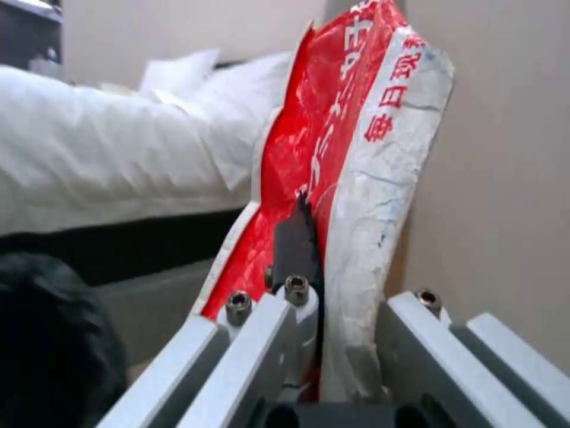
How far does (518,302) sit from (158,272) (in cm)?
115.0

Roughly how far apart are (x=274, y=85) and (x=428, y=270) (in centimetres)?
85.9

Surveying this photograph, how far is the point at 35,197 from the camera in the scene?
563 mm

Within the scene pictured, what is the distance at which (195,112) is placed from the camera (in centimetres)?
88.7

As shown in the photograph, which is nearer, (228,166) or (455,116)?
(228,166)

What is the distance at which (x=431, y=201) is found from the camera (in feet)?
3.630

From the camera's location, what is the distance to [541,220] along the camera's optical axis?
2.976ft

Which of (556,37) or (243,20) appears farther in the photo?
(243,20)

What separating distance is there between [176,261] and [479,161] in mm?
1050

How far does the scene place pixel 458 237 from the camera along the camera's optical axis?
1054 millimetres

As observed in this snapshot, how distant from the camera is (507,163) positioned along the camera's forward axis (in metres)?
0.957

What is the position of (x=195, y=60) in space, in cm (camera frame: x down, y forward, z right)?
(-65.7, 163.9, -52.0)

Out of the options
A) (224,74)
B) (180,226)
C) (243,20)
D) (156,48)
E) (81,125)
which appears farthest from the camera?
(156,48)

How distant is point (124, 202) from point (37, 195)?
0.170 meters

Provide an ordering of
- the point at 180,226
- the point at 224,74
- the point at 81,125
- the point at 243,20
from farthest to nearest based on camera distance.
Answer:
1. the point at 243,20
2. the point at 224,74
3. the point at 180,226
4. the point at 81,125

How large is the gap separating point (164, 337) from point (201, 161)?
0.411 m

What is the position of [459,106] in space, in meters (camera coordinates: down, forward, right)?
(-0.293, 1.040, 0.627)

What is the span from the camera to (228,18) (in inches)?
69.70

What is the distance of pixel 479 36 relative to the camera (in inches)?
39.28

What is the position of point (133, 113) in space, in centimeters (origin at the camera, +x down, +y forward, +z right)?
(-19.1, 73.1, -39.0)

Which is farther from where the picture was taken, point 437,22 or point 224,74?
point 224,74

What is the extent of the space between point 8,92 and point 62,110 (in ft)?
0.264

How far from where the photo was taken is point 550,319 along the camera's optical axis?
901mm
